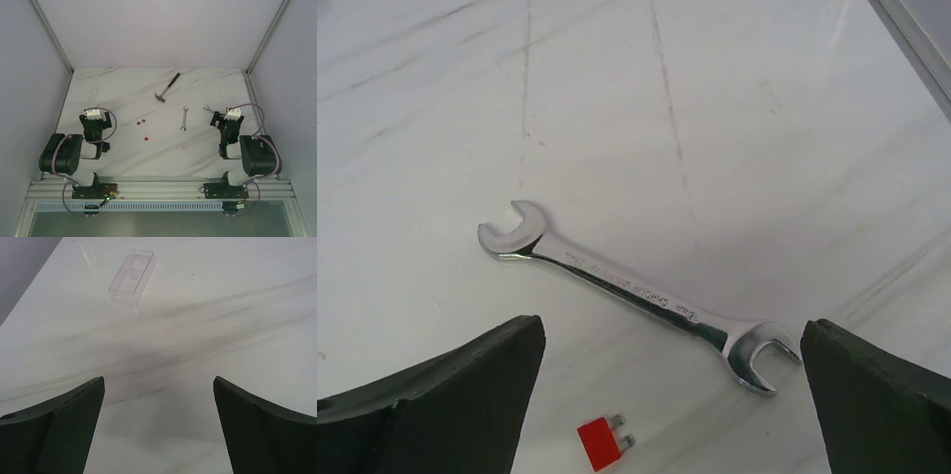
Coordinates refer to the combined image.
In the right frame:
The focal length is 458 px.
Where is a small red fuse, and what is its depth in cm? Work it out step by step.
Pixel: (601, 443)
Edge pixels: (596, 419), (616, 460)
Apparent span = √((616 - 596)² + (460 - 419)²) = 46 px
True span ≈ 1.9 cm
Depth = focal length · true span / apparent span = 458 · 1.9 / 46 = 18.9 cm
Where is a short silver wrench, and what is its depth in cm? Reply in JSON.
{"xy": [638, 295], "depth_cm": 22.0}
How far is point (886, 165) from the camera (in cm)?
26.8
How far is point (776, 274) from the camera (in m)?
0.231
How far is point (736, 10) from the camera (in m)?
0.341
